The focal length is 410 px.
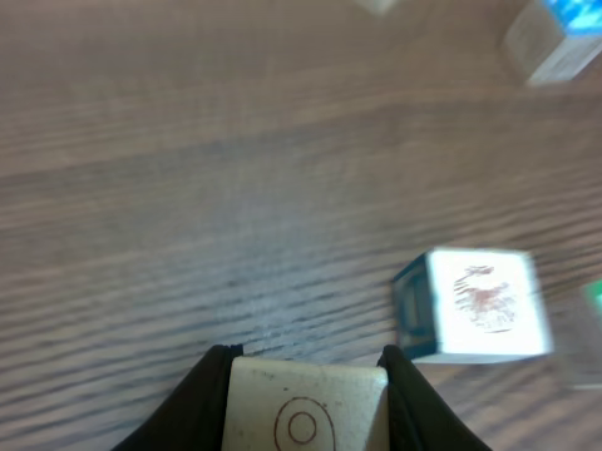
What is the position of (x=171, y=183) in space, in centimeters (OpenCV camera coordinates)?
(-4.8, -1.5, 14.8)

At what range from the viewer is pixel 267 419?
0.074 m

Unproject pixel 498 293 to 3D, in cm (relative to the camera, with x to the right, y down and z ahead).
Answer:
(5.6, 1.9, 11.5)

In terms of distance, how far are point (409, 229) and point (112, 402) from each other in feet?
0.375

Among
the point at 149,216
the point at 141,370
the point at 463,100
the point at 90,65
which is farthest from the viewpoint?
the point at 463,100

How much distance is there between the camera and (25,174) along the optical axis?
5.59 inches

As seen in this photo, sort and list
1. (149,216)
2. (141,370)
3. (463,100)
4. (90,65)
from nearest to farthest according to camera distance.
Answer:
(141,370)
(149,216)
(90,65)
(463,100)

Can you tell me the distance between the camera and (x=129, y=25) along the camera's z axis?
178mm

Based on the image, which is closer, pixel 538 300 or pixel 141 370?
pixel 141 370

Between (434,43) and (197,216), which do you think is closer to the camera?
(197,216)

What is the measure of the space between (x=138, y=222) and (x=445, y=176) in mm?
120

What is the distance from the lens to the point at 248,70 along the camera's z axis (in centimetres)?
17.6

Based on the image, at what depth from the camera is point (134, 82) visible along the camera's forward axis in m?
0.165

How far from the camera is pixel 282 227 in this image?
0.147 meters

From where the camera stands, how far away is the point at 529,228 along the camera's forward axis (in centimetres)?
16.2

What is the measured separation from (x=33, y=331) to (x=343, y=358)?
9.6 centimetres

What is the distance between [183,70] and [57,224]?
0.081 metres

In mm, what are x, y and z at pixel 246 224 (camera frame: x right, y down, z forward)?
(-20, 0, 146)

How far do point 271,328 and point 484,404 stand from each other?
2.87 inches

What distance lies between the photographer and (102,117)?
0.156 meters

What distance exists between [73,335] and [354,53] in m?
0.162

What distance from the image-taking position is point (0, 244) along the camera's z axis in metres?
0.131

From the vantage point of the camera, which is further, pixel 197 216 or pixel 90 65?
pixel 90 65
